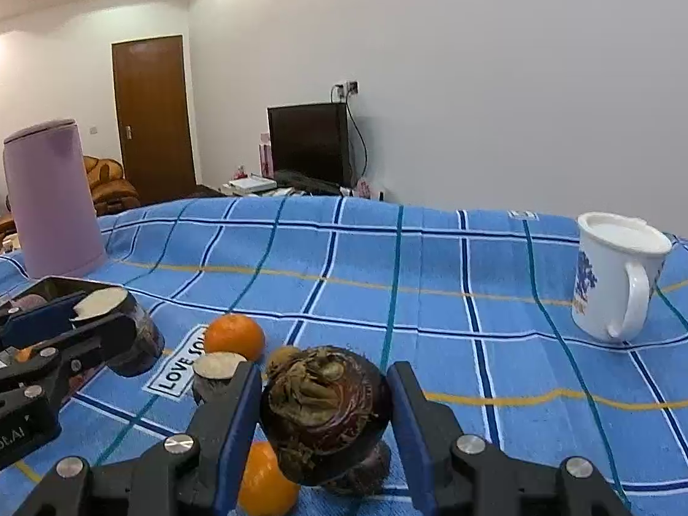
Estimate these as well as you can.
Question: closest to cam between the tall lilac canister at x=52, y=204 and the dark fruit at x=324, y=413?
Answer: The dark fruit.

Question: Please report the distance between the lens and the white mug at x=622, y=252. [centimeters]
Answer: 23 cm.

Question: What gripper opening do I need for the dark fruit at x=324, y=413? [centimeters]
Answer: 4 cm.

